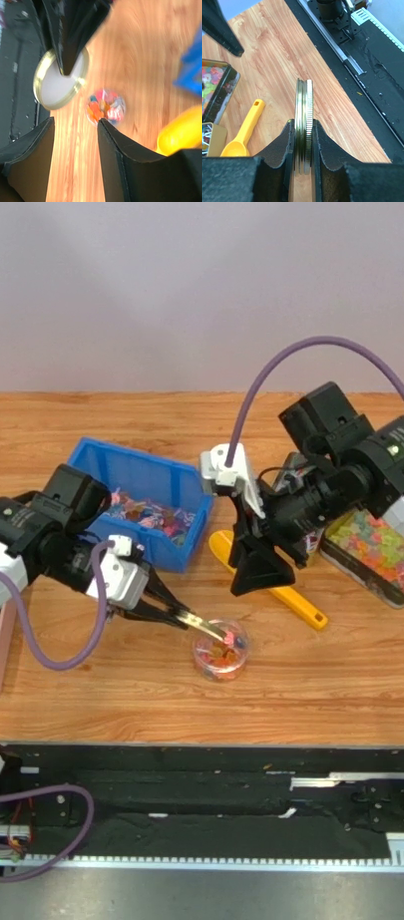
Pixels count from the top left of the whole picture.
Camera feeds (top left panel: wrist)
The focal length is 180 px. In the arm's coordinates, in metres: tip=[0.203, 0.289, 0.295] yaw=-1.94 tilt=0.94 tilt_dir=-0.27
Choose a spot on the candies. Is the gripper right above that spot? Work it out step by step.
Candies: pixel (105, 107)
Spot straight below the gripper: (92, 114)
Error right in the picture: about 0.029 m
Error up in the picture: about 0.014 m
Picture right, in the arm's axes = (cos(yaw), sin(yaw)) = (cos(-1.94), sin(-1.94)) = (-0.361, -0.933)
Picture up, in the arm's axes = (-sin(yaw), cos(yaw)) = (0.933, -0.361)
Move = error right * picture right + error up * picture up = 0.029 * (-0.361, -0.933) + 0.014 * (0.933, -0.361) = (0.003, -0.032) m
Goal = tip + move = (0.203, 0.289) + (0.003, -0.032) = (0.206, 0.257) m
Length of the move = sqrt(0.003^2 + (-0.032)^2) = 0.032 m
Lined up (within 0.02 m)? 0.032 >= 0.02, so no
